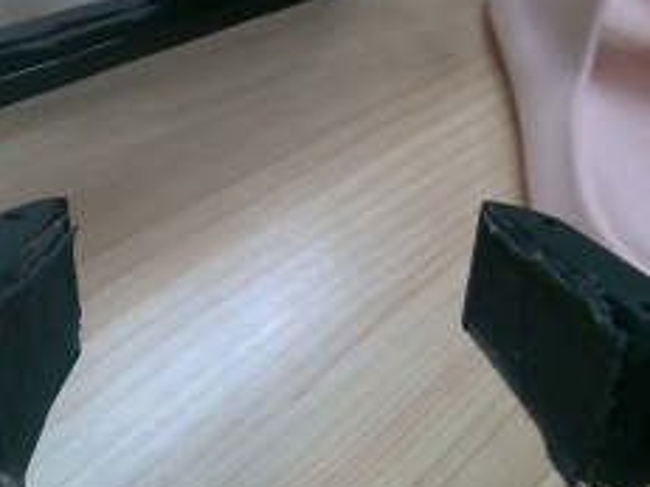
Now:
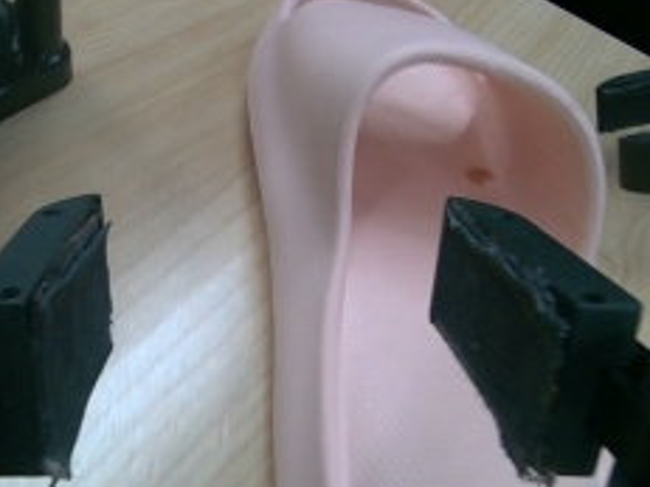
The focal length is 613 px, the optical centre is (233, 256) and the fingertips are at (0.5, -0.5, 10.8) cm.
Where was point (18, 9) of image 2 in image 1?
out of view
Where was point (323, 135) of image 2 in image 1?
[572, 14]
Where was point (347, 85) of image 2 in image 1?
out of view
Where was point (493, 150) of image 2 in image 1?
out of view
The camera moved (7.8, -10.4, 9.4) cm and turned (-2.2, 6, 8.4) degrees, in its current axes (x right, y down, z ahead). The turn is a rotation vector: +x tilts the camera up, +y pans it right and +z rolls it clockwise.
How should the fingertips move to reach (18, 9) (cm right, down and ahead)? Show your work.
Same point in image 1: out of view, so can't triangulate
Depth: about 22.0 cm
Right of the camera = (x - centre x) * depth / focal length = (18 - 233) * 22.0 / 613 = -7.7 cm
Down from the camera = (y - centre y) * depth / focal length = (9 - 256) * 22.0 / 613 = -8.9 cm
From the fingertips = (right, down, depth) - fingertips = (-7.7, -8.9, 22.0) - (0.5, -0.5, 10.8) = (-8.2, -8.4, 11.2) cm
Is that point where the fingertips would close? no
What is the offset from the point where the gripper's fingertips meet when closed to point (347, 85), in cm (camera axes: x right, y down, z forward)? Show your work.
Same point in image 1: out of view, so can't triangulate
Depth: about 17.6 cm
Right of the camera = (x - centre x) * depth / focal length = (347 - 233) * 17.6 / 613 = 3.3 cm
Down from the camera = (y - centre y) * depth / focal length = (85 - 256) * 17.6 / 613 = -4.9 cm
From the fingertips = (right, down, depth) - fingertips = (3.3, -4.9, 17.6) - (0.5, -0.5, 10.8) = (2.8, -4.4, 6.8) cm
Is that point where the fingertips would close? no
